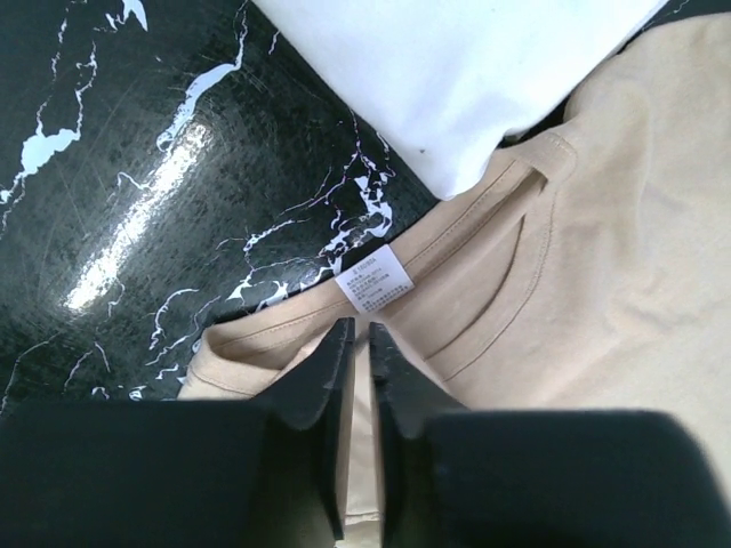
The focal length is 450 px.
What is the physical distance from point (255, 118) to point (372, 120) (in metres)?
0.053

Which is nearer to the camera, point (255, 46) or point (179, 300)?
point (255, 46)

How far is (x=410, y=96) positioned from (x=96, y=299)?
171 millimetres

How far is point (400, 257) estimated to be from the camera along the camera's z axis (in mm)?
225

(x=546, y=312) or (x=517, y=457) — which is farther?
(x=546, y=312)

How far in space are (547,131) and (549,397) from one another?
0.161 metres

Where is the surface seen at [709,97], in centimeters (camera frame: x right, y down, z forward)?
(17.1, -9.0, 22.0)

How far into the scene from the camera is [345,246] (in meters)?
0.221

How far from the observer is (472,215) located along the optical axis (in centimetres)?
22.4

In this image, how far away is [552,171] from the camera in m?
0.184

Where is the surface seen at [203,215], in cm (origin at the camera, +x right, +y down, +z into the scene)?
(-7.6, -2.9, 20.6)

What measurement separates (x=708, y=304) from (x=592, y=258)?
8.9cm

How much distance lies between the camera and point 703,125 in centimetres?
22.6

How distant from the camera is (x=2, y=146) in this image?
0.185 meters

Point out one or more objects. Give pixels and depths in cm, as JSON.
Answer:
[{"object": "small white label", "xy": [375, 277], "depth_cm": 22.1}]

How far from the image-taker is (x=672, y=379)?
27.9 cm

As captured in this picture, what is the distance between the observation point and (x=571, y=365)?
0.264m

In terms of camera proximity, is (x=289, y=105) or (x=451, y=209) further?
(x=451, y=209)
